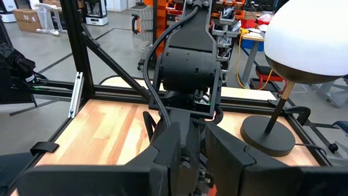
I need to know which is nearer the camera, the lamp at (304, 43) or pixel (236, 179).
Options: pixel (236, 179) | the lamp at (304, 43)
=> pixel (236, 179)
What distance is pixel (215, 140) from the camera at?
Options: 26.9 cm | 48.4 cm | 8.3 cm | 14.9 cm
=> 8.3 cm
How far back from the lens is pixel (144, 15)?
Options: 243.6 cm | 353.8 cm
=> 243.6 cm
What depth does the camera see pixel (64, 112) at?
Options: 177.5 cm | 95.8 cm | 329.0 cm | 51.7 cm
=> 177.5 cm
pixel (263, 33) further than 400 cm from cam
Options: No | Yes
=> No
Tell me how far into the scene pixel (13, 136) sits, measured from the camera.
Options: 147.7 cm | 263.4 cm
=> 147.7 cm
